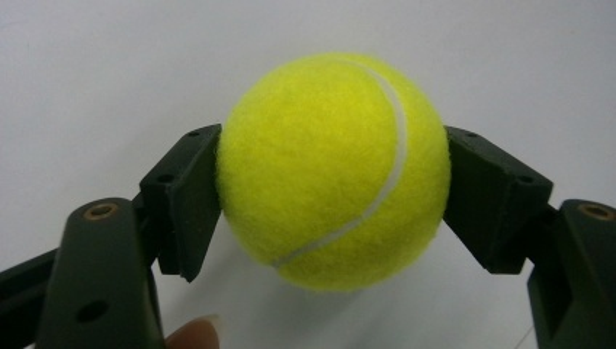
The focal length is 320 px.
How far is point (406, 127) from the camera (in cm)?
8.2
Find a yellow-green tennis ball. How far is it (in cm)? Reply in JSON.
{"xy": [334, 154], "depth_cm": 7.7}
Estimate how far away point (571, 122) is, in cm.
16.2
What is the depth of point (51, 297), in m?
0.052
